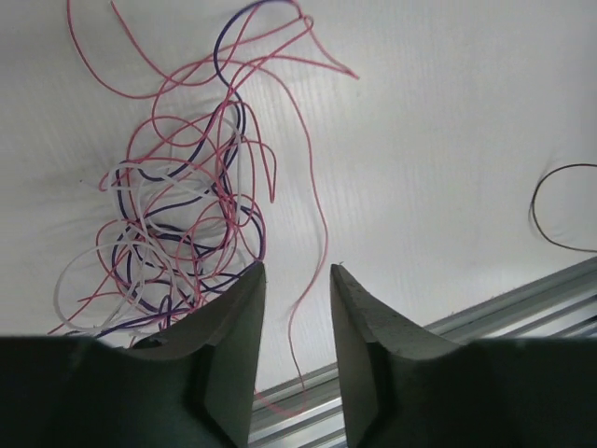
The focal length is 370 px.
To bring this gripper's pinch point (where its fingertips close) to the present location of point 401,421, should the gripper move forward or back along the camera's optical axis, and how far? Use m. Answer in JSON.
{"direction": "back", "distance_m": 0.098}

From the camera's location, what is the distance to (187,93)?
0.694ft

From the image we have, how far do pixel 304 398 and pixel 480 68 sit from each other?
30.3cm

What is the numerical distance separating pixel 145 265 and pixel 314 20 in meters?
0.189

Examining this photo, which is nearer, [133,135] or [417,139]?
[133,135]

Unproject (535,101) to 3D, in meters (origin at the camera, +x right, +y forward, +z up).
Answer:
(0.191, 0.268, 0.102)

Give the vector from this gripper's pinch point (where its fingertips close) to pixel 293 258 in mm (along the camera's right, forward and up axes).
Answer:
(5, 119, -1)

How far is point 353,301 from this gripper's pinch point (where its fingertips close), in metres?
0.055

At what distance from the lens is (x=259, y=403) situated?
316mm

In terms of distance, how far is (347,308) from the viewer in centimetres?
9.3

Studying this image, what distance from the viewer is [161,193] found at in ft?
0.749

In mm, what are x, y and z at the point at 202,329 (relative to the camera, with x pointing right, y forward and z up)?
(-19, 81, -21)

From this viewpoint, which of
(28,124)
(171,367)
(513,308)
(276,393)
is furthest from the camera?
(513,308)

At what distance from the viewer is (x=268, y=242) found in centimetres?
25.8

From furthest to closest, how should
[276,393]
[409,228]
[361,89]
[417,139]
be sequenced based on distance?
[276,393] > [409,228] > [417,139] > [361,89]

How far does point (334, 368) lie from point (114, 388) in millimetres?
309

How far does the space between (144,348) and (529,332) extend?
42.3cm

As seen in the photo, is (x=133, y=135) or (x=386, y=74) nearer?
(x=133, y=135)

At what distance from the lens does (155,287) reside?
25.0 cm

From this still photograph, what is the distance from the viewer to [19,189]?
8.19 inches

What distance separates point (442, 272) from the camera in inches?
12.16

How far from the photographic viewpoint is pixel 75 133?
20.5 centimetres

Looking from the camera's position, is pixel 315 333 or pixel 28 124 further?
pixel 315 333

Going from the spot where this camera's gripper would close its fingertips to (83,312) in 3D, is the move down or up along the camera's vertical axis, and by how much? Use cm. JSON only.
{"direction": "down", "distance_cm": 3.5}

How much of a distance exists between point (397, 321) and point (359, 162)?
0.608 ft

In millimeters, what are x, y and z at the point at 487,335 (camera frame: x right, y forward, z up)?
(202, 356, -102)

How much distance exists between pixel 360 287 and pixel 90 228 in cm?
18.5
